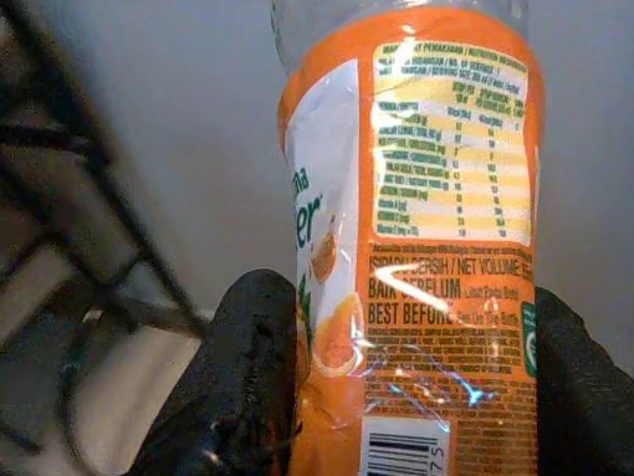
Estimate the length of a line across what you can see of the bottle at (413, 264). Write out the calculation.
True size ≈ 3.2 cm
Edges: (297, 264), (532, 264)
Apparent size = 532 - 297 = 235 px
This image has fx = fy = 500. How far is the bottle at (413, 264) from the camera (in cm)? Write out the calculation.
Distance = focal length × true size / apparent size = 500 × 3.2 / 235 = 6.8 cm
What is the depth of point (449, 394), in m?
0.061
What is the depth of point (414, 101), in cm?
6.8
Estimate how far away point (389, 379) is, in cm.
6.1
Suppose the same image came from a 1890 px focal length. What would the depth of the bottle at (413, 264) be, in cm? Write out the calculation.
Distance = focal length × true size / apparent size = 1890 × 3.2 / 235 = 25.7 cm
